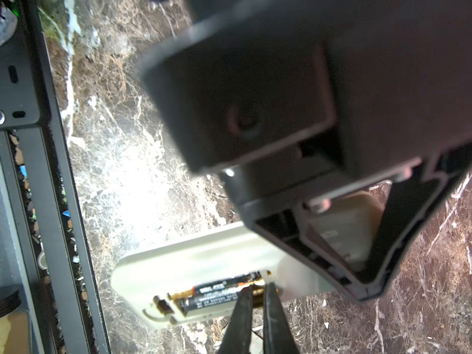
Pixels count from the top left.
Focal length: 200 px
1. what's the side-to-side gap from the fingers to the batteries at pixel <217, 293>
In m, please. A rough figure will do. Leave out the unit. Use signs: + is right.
-0.02
